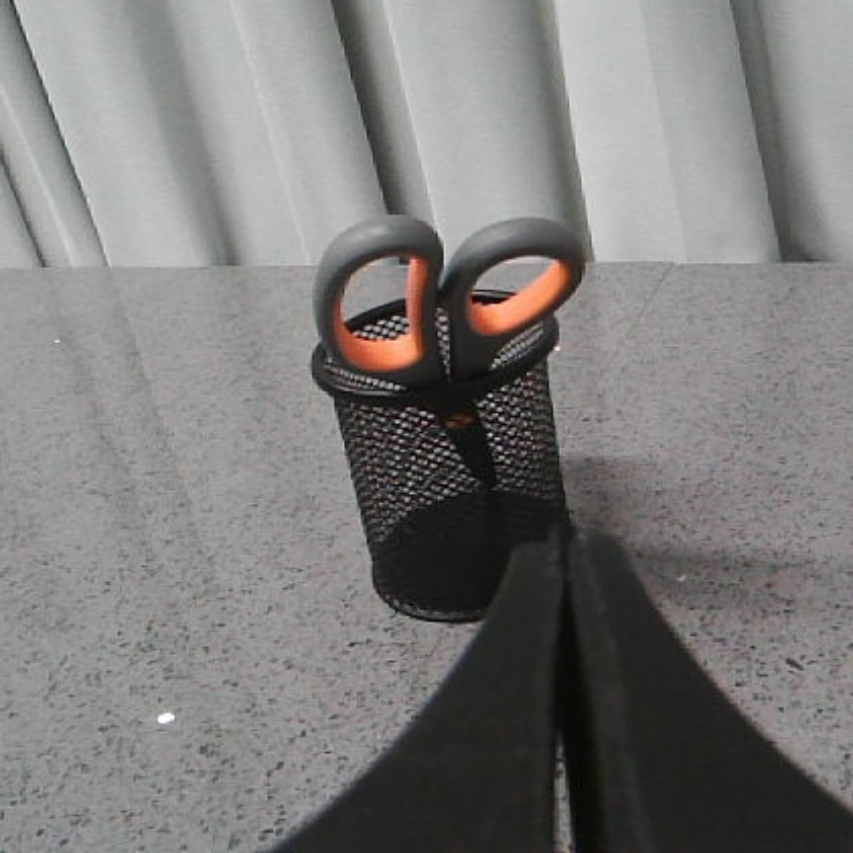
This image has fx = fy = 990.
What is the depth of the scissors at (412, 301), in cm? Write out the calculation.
True size ≈ 7.4 cm
Edge pixels: (314, 300), (559, 304)
Size in the image = √((559 - 314)² + (304 - 300)²) = 245 px
Depth = focal length · true size / size in the image = 990 · 7.4 / 245 = 29.9 cm
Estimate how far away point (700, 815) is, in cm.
6.3
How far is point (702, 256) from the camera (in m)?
0.67
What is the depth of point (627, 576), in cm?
10.1
